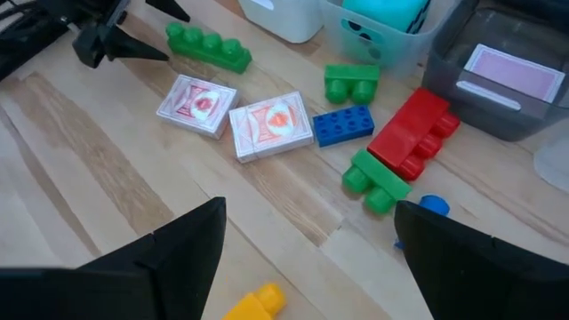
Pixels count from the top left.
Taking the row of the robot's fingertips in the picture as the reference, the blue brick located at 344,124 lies above it.
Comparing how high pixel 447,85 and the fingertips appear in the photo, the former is higher.
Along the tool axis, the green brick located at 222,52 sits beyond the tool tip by 13 inches.
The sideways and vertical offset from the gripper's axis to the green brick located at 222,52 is 4 inches to the left and 2 inches up.
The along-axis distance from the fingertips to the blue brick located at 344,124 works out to 9 inches.
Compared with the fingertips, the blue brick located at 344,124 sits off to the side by 2 inches to the right.
